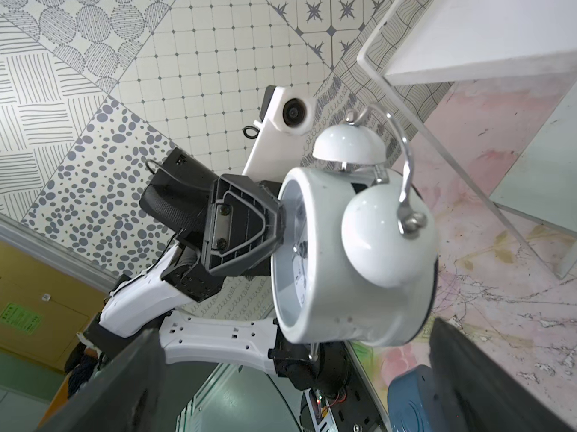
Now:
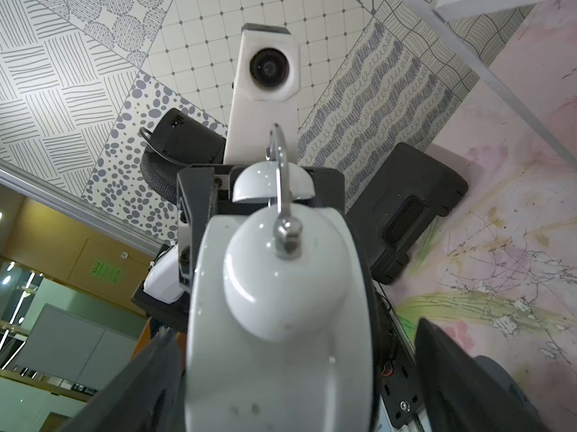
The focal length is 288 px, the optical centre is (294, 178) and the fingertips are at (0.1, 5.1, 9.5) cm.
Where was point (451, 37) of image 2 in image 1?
[395, 97]
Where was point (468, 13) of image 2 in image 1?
[411, 82]
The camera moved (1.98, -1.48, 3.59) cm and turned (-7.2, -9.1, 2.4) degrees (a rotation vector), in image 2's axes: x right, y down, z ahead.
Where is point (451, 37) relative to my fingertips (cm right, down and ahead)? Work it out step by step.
Same point in image 1: (395, 97)
Lens distortion: small
Corrected for the turn = (395, 97) rotated by (7.2, 9.1, -2.4) degrees = (452, 43)
Parallax in y = 43 − 37 = 6 px, too small to triangulate
Depth ≈ 16.9 cm
Right of the camera ≈ 9.2 cm
Down from the camera ≈ -7.8 cm
From the fingertips = (right, down, depth) − fingertips = (9.2, -7.8, 16.9) − (0.1, 5.1, 9.5) = (9.1, -12.9, 7.4) cm
Between the fingers? no
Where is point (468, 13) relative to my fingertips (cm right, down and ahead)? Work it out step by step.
Same point in image 1: (411, 82)
Lens distortion: small, but non-square pixels can throw off triangulation
Depth ≈ 14.7 cm
Right of the camera ≈ 8.9 cm
Down from the camera ≈ -7.9 cm
From the fingertips = (right, down, depth) − fingertips = (8.9, -7.9, 14.7) − (0.1, 5.1, 9.5) = (8.8, -13.0, 5.2) cm
Between the fingers? no
